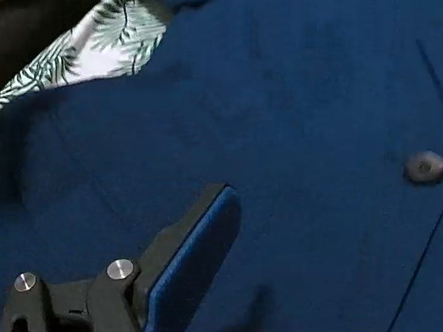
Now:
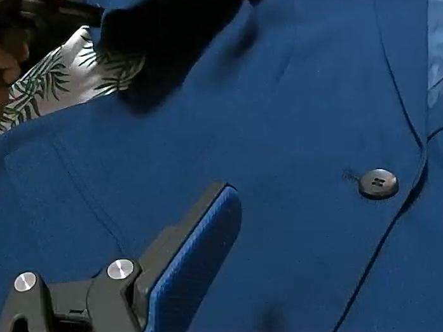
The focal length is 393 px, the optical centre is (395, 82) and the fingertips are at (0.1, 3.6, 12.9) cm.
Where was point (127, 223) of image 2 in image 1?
[143, 215]
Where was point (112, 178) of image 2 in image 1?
[126, 167]
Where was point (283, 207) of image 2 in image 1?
[321, 196]
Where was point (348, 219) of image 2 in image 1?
[395, 206]
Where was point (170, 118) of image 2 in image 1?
[190, 103]
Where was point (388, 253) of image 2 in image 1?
[441, 242]
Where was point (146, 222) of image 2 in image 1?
[165, 214]
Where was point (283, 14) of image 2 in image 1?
out of view
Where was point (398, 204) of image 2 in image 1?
out of view
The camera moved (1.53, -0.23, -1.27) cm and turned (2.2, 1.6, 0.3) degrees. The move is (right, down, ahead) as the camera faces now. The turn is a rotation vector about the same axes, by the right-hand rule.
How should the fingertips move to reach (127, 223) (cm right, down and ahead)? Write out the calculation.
In image 1: (143, 215)
Lens distortion: too large to triangulate
Depth by eye ≈ 14.6 cm
Right of the camera ≈ -12.7 cm
Down from the camera ≈ 6.7 cm
Offset = (right, down, depth) − fingertips = (-12.7, 6.7, 14.6) − (0.1, 3.6, 12.9) = (-12.8, 3.1, 1.7) cm
Between the fingers? no
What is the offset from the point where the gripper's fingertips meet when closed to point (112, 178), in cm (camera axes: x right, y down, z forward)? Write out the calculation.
In image 1: (126, 167)
Lens distortion: too large to triangulate
Depth by eye ≈ 17.0 cm
Right of the camera ≈ -15.5 cm
Down from the camera ≈ 5.3 cm
Offset = (right, down, depth) − fingertips = (-15.5, 5.3, 17.0) − (0.1, 3.6, 12.9) = (-15.6, 1.7, 4.1) cm
Between the fingers? no
